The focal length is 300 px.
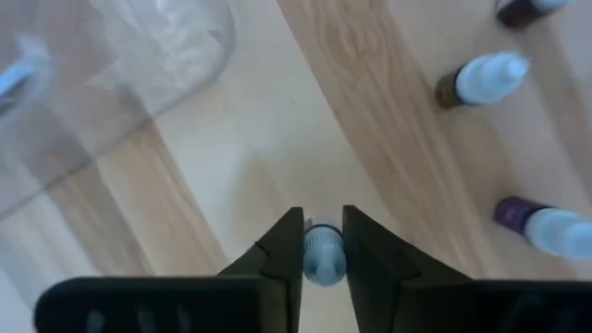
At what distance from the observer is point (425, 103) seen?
14.9cm

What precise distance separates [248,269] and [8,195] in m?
0.199

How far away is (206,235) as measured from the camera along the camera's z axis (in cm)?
16.7

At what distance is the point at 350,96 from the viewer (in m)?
0.153

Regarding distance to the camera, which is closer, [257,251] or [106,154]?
[257,251]

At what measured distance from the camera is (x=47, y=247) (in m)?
0.178

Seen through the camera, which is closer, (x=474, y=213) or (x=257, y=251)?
(x=257, y=251)

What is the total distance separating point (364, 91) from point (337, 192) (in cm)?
5.4

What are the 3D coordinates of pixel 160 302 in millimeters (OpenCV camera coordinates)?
(-16, 16, 35)

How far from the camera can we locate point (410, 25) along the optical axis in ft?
0.489

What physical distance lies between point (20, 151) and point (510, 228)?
268 mm

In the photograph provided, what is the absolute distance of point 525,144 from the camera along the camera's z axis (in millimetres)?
146

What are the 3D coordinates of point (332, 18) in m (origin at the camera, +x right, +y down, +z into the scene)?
(0.017, -0.078, 0.153)

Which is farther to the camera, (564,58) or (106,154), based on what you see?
(106,154)

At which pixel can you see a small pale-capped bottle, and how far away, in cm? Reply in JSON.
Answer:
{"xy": [324, 259], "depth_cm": 8.6}

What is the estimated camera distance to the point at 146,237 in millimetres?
171

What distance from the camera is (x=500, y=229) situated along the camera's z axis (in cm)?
15.1

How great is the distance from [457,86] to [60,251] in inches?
9.07
